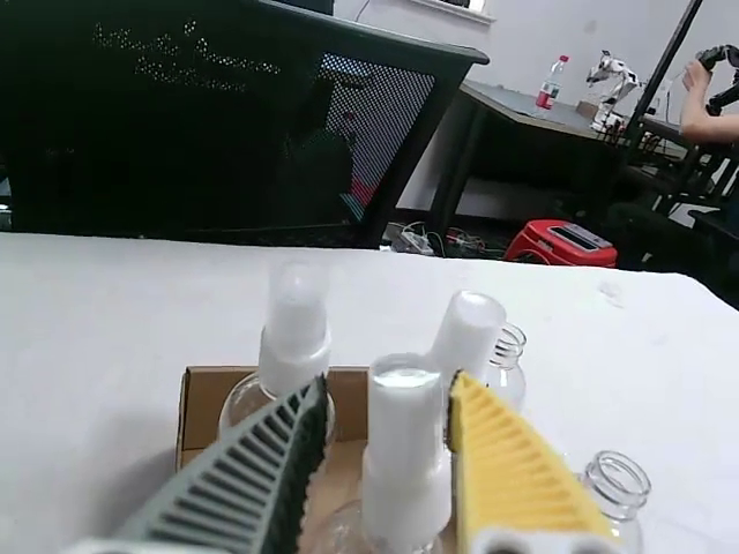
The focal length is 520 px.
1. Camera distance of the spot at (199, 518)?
roughly 8 centimetres
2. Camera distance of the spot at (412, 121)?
roughly 63 centimetres
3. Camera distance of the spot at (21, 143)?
roughly 54 centimetres
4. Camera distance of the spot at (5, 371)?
roughly 30 centimetres
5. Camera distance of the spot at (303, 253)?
roughly 50 centimetres
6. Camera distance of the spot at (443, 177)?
roughly 240 centimetres
